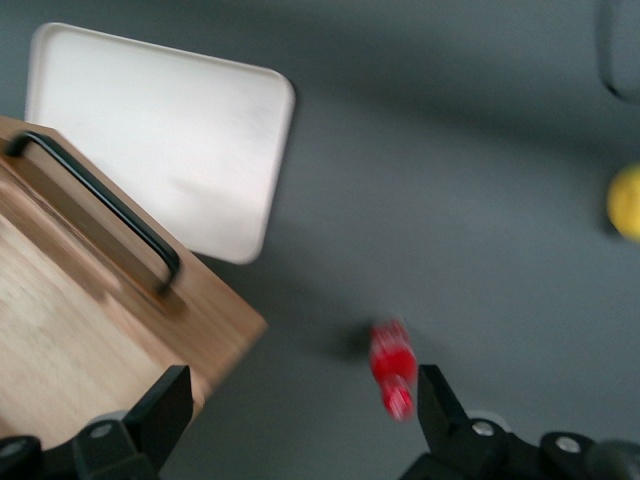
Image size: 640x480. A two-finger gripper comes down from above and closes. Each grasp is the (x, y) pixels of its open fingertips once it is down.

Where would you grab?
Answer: [[370, 383], [417, 379]]

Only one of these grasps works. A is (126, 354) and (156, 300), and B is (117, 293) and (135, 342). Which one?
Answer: A

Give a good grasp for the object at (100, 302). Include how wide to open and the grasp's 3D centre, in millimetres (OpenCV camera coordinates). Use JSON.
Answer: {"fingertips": [[116, 334], [137, 302]], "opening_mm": 37, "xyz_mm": [-142, 57, 276]}

